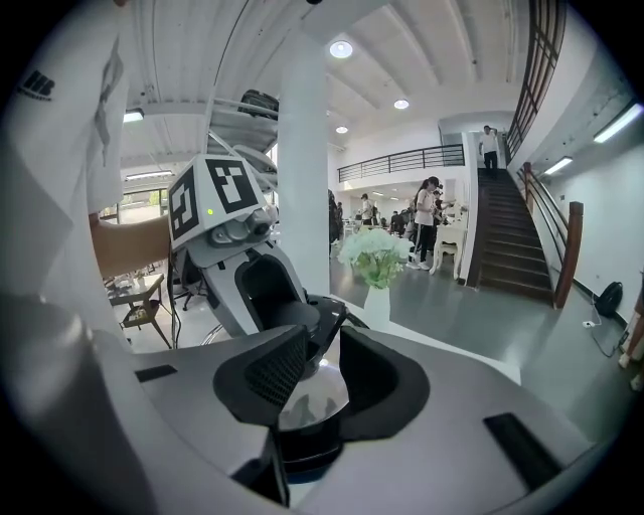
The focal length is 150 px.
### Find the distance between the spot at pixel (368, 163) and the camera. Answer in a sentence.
In camera coordinates, the spot at pixel (368, 163) has a depth of 19.8 ft.

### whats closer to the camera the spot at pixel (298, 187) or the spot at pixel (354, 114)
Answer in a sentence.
The spot at pixel (298, 187) and the spot at pixel (354, 114) differ in depth, and the closer of them is the spot at pixel (298, 187).

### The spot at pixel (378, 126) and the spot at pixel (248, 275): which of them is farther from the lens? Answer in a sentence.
Checking the spot at pixel (378, 126) against the spot at pixel (248, 275), the farther from the camera turns out to be the spot at pixel (378, 126).

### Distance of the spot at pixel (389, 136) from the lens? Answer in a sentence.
By my estimate, the spot at pixel (389, 136) is 16.9 ft from the camera.

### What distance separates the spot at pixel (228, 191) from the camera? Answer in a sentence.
In camera coordinates, the spot at pixel (228, 191) has a depth of 0.4 ft.

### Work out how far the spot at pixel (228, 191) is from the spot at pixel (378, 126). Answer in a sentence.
As the crow flies, the spot at pixel (228, 191) to the spot at pixel (378, 126) is 25.4 ft.

